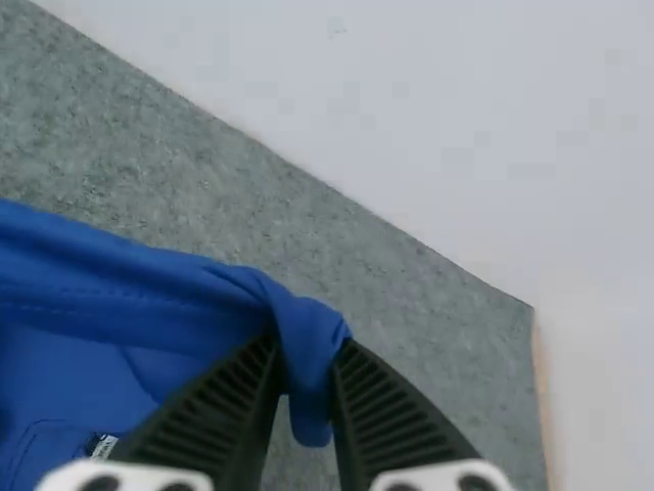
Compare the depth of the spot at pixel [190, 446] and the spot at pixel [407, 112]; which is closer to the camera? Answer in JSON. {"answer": "spot at pixel [190, 446]"}
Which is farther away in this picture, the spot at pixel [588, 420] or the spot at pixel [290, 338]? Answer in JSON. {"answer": "spot at pixel [588, 420]"}
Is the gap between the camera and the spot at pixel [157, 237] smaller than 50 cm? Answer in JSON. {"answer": true}
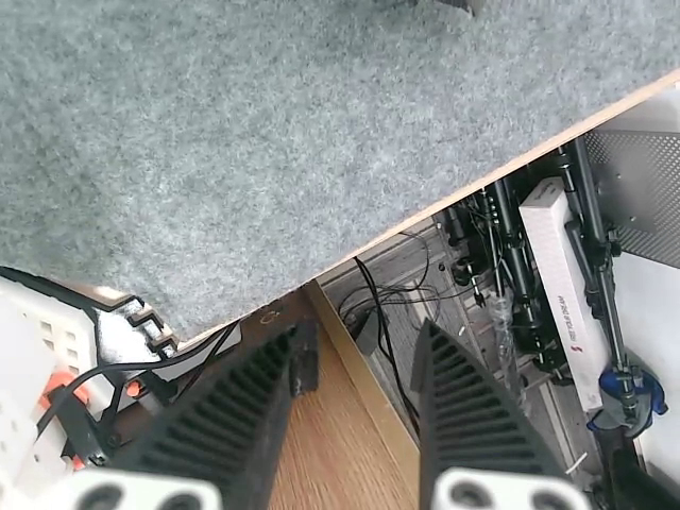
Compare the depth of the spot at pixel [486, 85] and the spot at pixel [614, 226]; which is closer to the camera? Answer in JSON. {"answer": "spot at pixel [486, 85]"}
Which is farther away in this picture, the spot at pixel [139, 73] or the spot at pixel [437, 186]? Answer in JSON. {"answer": "spot at pixel [437, 186]"}
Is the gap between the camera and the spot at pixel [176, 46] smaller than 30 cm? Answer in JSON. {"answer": true}
